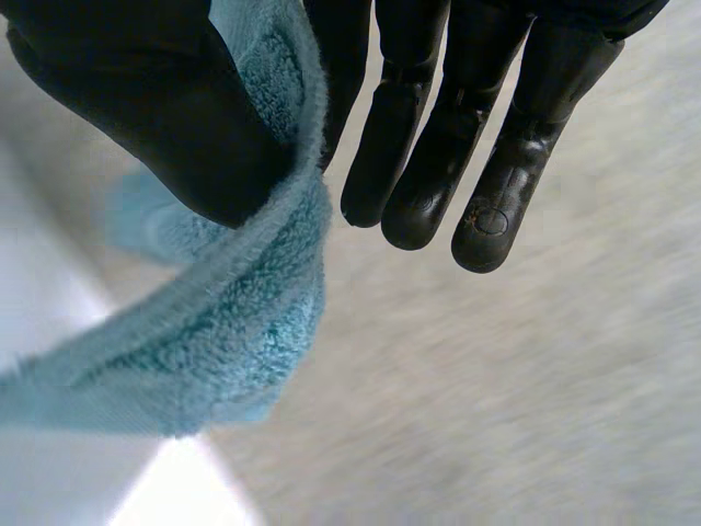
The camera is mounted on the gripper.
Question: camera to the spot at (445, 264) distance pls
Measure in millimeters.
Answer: approx. 584 millimeters

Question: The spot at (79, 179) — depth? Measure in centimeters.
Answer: approx. 57.7 centimeters

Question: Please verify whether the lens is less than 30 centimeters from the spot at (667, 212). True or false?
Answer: false

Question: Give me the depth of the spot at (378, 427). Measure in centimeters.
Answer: approx. 59.6 centimeters

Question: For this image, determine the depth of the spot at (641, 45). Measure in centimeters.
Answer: approx. 56.0 centimeters

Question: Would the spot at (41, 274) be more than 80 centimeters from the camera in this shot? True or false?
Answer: false

